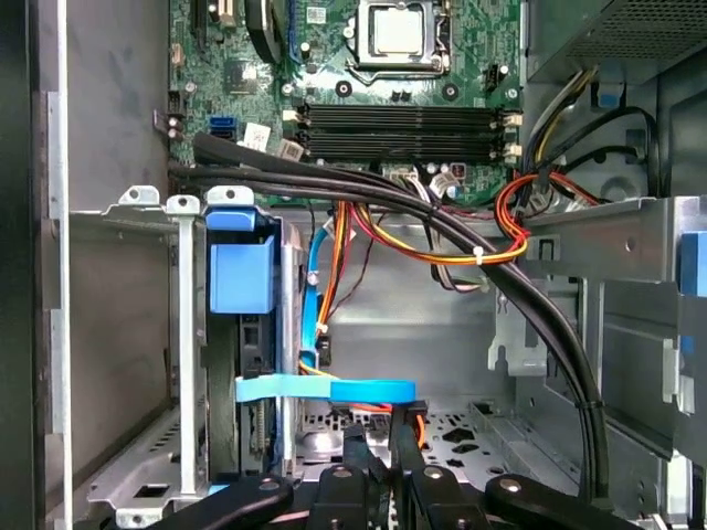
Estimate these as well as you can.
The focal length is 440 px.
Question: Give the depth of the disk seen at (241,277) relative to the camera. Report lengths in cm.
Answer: About 16.4 cm from the camera.

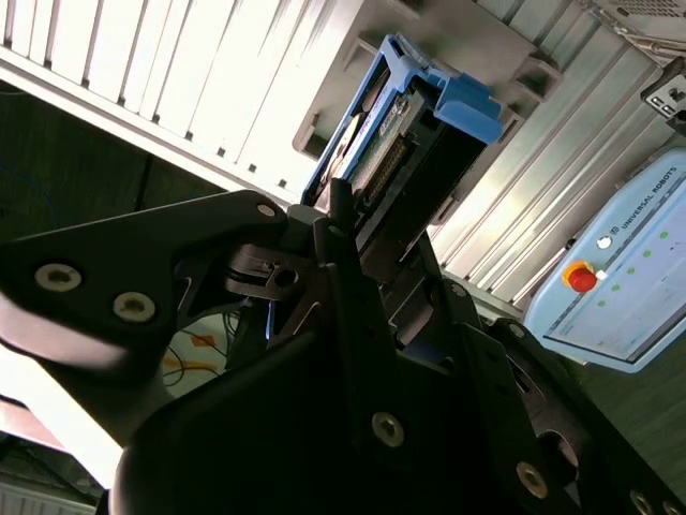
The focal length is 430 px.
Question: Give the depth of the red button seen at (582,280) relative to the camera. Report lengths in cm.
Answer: About 50.5 cm from the camera.

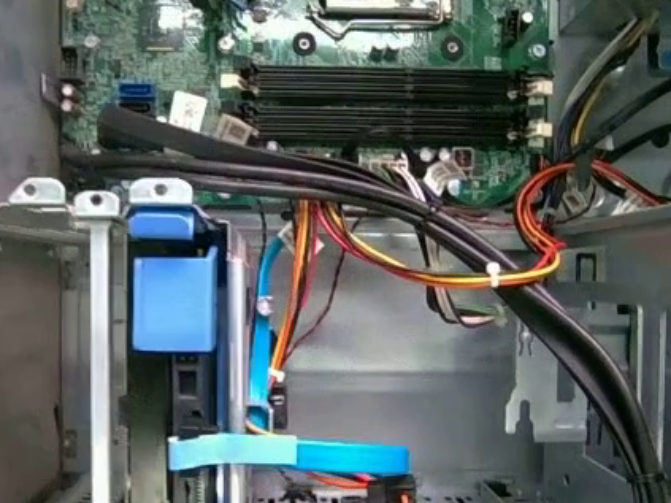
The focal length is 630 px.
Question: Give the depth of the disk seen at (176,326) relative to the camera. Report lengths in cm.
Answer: About 17.1 cm from the camera.

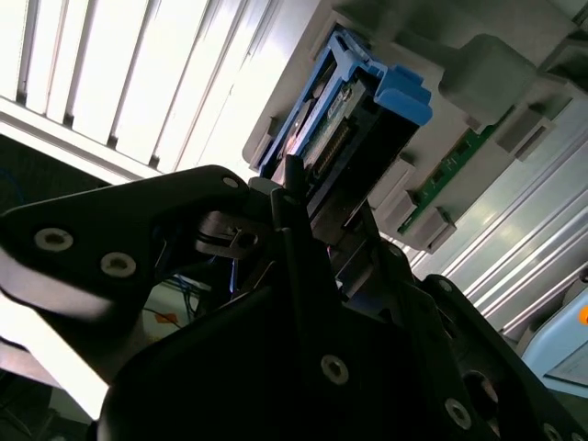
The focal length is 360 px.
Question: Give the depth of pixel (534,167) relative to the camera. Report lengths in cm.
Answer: About 32.4 cm from the camera.

